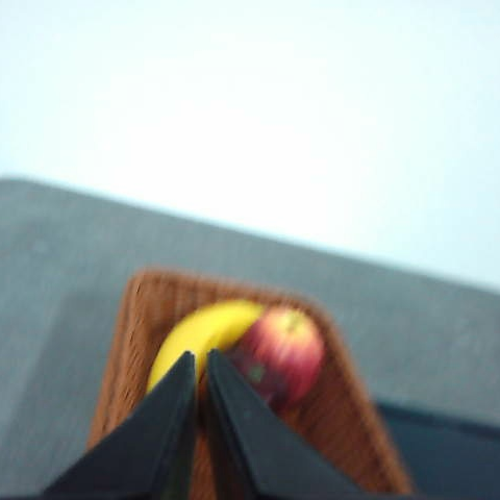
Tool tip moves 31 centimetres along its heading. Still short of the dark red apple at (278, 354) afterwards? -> Nope
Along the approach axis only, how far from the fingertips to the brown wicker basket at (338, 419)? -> 18.1 centimetres
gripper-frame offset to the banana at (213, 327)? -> 0.9 centimetres right, 13.0 centimetres down, 24.5 centimetres forward
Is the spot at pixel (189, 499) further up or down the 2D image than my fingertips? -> Down
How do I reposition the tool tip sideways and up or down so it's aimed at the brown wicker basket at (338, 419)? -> 10.0 centimetres right, 17.0 centimetres down
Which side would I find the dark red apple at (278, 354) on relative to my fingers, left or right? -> Right
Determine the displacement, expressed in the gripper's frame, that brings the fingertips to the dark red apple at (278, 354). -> 5.8 centimetres right, 13.1 centimetres down, 20.6 centimetres forward
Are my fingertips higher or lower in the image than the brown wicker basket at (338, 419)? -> Higher
